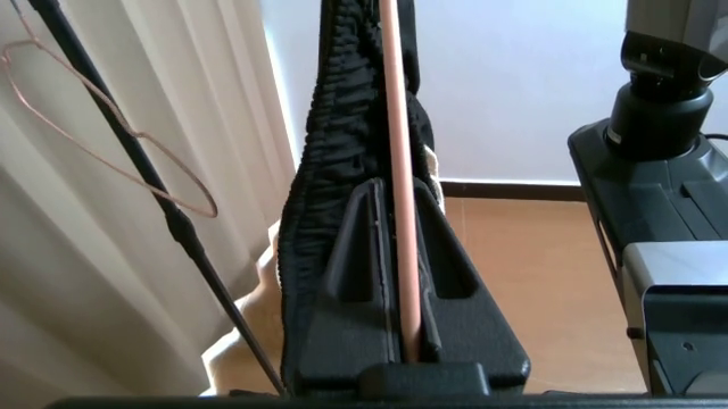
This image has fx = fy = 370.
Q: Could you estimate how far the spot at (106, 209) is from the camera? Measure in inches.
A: The depth of the spot at (106, 209) is 30.7 inches.
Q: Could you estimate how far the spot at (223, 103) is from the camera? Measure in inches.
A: The depth of the spot at (223, 103) is 46.1 inches.
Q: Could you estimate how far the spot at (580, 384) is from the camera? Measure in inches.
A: The depth of the spot at (580, 384) is 43.4 inches.
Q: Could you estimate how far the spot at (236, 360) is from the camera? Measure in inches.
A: The depth of the spot at (236, 360) is 50.5 inches.
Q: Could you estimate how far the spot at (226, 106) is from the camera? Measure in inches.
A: The depth of the spot at (226, 106) is 47.0 inches.
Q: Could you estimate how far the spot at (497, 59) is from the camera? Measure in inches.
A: The depth of the spot at (497, 59) is 52.9 inches.
